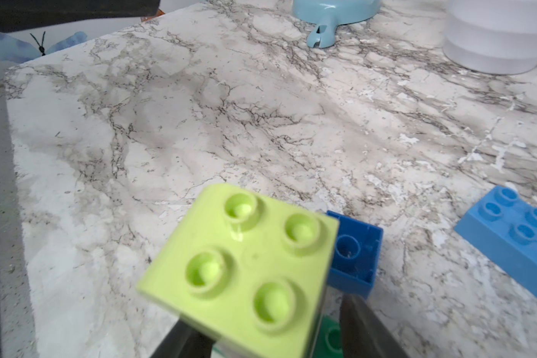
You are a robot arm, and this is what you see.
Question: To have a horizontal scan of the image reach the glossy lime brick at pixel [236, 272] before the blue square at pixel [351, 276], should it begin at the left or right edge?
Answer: Left

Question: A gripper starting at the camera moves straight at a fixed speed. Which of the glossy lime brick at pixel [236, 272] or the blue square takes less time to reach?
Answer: The glossy lime brick

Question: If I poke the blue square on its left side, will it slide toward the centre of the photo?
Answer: No

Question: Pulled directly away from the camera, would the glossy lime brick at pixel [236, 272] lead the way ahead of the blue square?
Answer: No

